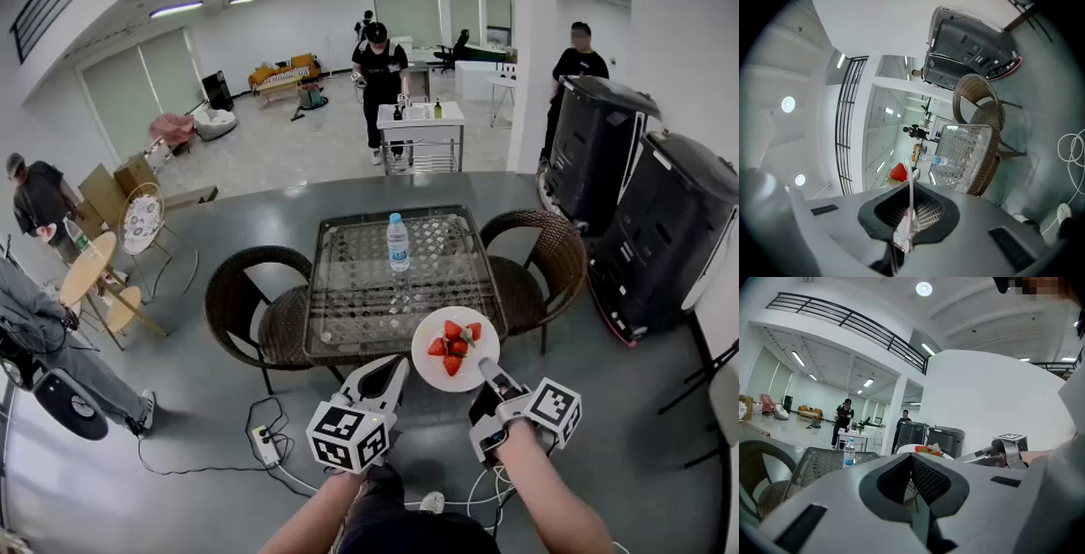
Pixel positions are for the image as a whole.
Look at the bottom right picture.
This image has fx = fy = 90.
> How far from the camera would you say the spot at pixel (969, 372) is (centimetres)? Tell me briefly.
Depth: 182 cm.
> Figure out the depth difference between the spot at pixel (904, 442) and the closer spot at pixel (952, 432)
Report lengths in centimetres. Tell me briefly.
The spot at pixel (904, 442) is 67 cm farther back.
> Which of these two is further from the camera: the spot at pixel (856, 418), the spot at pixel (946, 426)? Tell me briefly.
The spot at pixel (856, 418) is deeper.
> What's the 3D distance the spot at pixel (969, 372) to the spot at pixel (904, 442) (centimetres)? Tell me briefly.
Looks like 223 cm.
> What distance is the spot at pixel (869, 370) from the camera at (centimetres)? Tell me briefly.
Maybe 269 cm.
